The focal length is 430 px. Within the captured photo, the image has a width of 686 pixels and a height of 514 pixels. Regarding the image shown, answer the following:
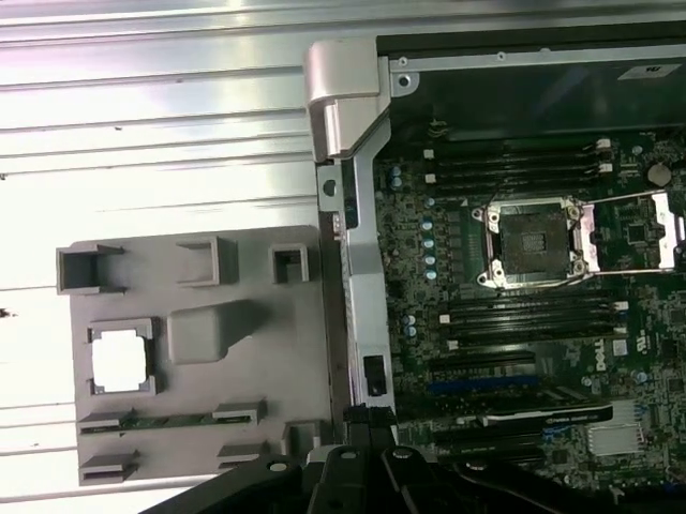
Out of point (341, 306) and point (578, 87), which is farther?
point (341, 306)

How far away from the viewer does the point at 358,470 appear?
10.3 cm

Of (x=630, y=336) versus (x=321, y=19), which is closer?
(x=630, y=336)

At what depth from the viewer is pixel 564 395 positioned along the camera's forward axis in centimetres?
30.7

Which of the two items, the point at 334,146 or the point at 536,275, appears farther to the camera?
the point at 536,275

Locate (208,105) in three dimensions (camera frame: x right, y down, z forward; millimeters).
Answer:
(-121, -141, 379)

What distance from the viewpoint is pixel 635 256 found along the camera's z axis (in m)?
0.364

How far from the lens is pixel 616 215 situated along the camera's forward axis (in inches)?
14.36

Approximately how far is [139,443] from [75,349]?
0.098 meters

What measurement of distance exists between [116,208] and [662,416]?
0.509m

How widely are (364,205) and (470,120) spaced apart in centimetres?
14.8

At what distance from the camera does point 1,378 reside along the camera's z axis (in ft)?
1.200

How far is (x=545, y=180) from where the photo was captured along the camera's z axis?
1.188 feet

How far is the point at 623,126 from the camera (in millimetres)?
359

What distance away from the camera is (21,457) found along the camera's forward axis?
0.364 m

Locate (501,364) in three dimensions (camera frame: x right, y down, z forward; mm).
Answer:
(133, 86, 356)

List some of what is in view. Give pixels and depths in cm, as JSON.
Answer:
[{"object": "thin green strip", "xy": [162, 421], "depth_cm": 35.3}, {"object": "cpu", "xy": [119, 359], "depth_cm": 34.8}, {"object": "socket", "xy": [533, 244], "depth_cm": 35.9}]

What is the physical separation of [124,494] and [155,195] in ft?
0.858
